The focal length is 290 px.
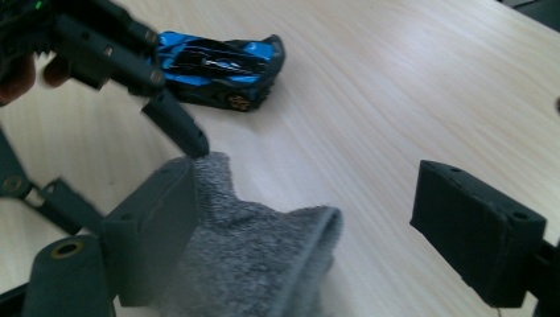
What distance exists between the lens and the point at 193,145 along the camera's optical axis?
0.161 metres

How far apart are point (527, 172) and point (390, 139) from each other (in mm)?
101

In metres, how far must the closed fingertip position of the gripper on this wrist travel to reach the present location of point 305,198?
0.096

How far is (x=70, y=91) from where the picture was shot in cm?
27.1

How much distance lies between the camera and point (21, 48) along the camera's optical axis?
12.7 centimetres

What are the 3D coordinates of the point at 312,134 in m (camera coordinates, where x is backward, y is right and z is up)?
(-0.236, 0.027, 0.020)

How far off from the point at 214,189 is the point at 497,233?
14.4cm

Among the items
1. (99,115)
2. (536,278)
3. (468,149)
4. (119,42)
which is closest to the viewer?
(536,278)

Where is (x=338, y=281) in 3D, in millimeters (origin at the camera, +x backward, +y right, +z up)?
(-175, 36, -76)

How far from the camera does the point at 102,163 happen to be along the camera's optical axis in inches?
8.91

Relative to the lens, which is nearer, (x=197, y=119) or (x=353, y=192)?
(x=353, y=192)

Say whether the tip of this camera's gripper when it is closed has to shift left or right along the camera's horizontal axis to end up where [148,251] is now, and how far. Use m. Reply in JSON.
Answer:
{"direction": "left", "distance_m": 0.036}

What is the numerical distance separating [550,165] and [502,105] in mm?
62

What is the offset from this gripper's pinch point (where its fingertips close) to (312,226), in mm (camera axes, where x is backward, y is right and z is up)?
(-21, 6, -25)

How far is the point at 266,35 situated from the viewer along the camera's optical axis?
31.0 cm

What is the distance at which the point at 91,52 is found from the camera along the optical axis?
0.130m

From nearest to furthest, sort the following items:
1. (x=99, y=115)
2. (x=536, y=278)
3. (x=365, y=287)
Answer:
(x=536, y=278) → (x=365, y=287) → (x=99, y=115)

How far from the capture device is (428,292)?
0.171 metres

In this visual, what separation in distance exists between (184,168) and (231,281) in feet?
0.164

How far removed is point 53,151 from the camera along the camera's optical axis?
0.769 feet

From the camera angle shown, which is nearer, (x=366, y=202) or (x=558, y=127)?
(x=366, y=202)

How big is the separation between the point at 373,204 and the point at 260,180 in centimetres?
8.2

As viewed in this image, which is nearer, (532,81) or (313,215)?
(313,215)

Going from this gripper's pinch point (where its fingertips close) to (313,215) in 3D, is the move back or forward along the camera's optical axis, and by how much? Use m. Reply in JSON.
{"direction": "forward", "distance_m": 0.033}

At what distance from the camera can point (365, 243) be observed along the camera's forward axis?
18.7 cm

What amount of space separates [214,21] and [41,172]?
22.6 cm

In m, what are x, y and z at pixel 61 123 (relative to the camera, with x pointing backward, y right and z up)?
(-0.250, -0.192, 0.030)
